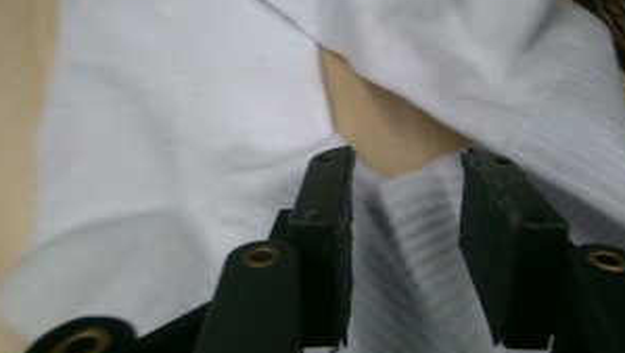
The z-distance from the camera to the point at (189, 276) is one hundred one millimetres.
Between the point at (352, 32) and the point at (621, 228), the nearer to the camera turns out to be the point at (621, 228).
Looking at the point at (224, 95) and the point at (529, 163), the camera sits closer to the point at (529, 163).
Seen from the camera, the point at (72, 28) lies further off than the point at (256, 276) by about ninety-two millimetres.
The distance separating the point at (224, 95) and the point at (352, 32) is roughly forty-six millimetres.
